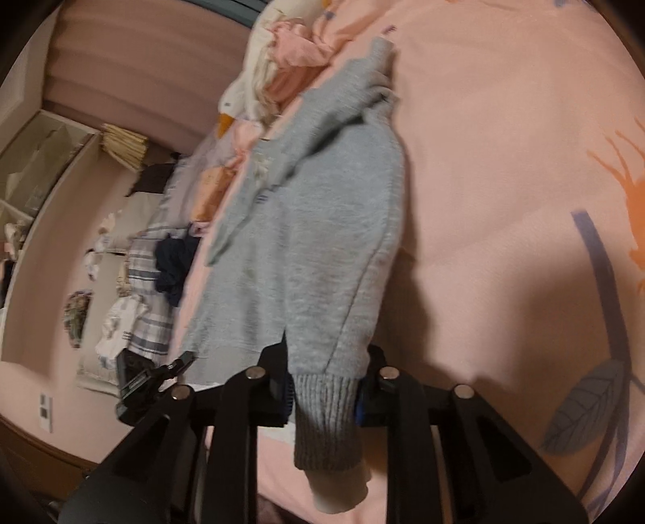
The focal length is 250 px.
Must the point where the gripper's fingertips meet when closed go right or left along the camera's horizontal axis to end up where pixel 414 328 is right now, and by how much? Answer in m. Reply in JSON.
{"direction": "right", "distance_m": 0.042}

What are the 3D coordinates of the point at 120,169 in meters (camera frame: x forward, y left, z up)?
(1.266, 1.506, 0.701)

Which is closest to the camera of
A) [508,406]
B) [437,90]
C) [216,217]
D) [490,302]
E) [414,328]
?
[508,406]

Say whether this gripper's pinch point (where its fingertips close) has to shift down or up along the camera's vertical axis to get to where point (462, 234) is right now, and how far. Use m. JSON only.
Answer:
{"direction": "up", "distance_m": 0.050}

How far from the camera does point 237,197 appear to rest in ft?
1.538

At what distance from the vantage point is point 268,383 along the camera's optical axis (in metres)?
0.078

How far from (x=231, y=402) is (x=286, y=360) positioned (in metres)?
0.030

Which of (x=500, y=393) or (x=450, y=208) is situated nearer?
(x=500, y=393)

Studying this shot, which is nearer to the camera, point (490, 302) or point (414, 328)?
point (490, 302)

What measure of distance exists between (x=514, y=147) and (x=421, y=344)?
110 mm

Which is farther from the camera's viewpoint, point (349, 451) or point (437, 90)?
point (437, 90)

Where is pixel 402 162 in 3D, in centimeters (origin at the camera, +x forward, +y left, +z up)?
(14.1, -4.9, 6.4)

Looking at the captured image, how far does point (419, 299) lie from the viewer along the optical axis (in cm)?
11.4

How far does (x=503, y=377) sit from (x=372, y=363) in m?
0.055

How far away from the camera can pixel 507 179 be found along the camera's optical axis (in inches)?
3.51

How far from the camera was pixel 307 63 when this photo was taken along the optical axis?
1.184ft

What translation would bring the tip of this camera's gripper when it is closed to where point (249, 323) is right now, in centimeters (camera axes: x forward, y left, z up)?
(9.3, 7.1, -2.0)

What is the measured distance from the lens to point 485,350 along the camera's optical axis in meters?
0.080

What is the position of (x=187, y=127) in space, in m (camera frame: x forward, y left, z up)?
(1.280, 0.907, 0.906)

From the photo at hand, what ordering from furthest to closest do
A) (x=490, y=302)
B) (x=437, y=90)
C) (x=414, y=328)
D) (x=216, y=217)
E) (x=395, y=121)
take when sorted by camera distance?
(x=216, y=217) → (x=395, y=121) → (x=437, y=90) → (x=414, y=328) → (x=490, y=302)

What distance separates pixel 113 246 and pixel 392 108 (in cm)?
155.1

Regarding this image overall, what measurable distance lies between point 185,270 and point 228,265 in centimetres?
46.3

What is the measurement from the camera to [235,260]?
344mm

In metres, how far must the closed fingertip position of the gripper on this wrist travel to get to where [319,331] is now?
0.039

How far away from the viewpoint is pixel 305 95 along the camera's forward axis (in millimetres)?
359

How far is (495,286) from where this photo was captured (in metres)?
0.085

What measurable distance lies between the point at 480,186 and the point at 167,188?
58.53 inches
